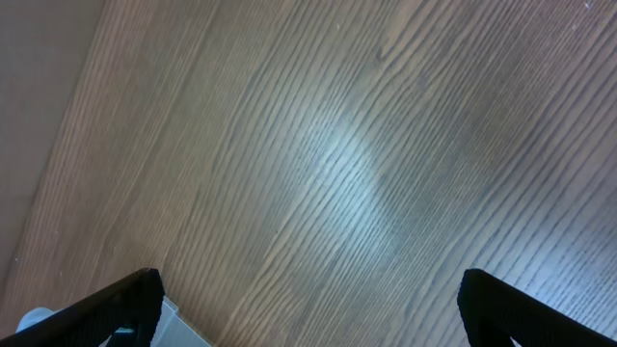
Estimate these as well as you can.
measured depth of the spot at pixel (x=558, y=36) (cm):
28.1
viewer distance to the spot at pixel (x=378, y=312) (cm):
34.4
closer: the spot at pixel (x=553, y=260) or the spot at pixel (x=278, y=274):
spot at pixel (x=553, y=260)
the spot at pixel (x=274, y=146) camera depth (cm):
36.8
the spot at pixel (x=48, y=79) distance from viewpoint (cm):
42.7
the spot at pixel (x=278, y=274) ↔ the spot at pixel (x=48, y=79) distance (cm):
41.1
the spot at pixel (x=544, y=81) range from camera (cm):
28.6
